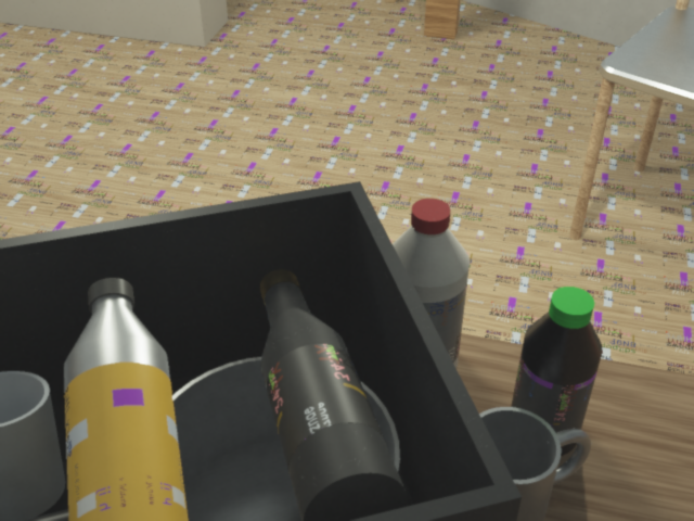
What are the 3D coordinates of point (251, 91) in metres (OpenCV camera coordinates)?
(-0.301, -0.530, 2.637)

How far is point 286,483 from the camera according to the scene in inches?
25.07

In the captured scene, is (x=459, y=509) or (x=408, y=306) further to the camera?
(x=408, y=306)

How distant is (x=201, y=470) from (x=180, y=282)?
14.6cm

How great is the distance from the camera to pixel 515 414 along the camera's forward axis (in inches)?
23.58

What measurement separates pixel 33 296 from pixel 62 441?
125mm

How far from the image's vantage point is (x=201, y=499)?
0.63 m

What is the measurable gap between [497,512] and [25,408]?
0.35 metres

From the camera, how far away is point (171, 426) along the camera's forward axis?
504 mm

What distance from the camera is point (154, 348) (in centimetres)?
52.9

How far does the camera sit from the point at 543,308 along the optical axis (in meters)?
1.87

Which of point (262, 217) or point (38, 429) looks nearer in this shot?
point (38, 429)

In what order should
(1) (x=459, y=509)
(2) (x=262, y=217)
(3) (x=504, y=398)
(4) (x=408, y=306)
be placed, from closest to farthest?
(1) (x=459, y=509)
(4) (x=408, y=306)
(2) (x=262, y=217)
(3) (x=504, y=398)

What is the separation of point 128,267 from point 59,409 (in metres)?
0.15

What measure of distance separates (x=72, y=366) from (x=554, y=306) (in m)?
0.33

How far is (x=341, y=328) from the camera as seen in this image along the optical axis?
0.74m

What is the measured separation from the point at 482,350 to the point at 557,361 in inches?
6.16

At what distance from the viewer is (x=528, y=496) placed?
22.07 inches

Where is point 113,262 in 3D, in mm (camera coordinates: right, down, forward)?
(-175, 1, 630)

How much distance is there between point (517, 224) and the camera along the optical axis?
2.11 metres

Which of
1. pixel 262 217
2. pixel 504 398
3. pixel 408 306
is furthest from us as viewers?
pixel 504 398

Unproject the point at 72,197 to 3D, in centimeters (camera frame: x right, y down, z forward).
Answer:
(-72.1, -16.6, 220.4)

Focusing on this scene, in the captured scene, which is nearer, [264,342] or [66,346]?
[66,346]
